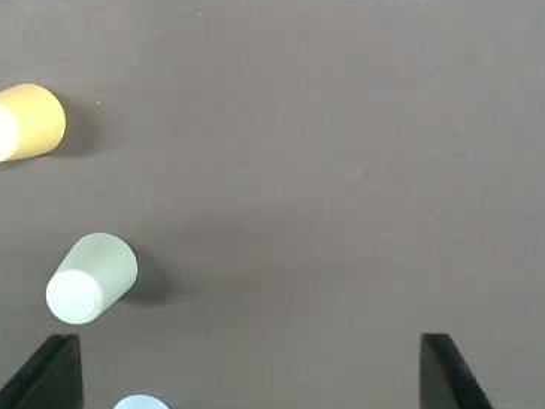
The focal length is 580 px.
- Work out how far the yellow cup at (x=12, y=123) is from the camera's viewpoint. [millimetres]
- The z-distance from the camera to the yellow cup at (x=12, y=123) is 521 mm.
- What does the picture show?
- A plain grey surface seen from above, with a yellow cup-like object, a pale green one and part of a light blue one on the left, and two dark gripper fingers at the bottom edge.
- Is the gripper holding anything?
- No, nothing is between its fingers.
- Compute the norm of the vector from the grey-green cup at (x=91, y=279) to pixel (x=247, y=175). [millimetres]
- In the real scene, the grey-green cup at (x=91, y=279) and pixel (x=247, y=175) are separated by 184 mm, point to point.
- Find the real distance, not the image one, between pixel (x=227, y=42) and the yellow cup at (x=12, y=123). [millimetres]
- The distance from pixel (x=227, y=42) to the yellow cup at (x=12, y=123) is 216 mm.
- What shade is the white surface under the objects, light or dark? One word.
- Grey
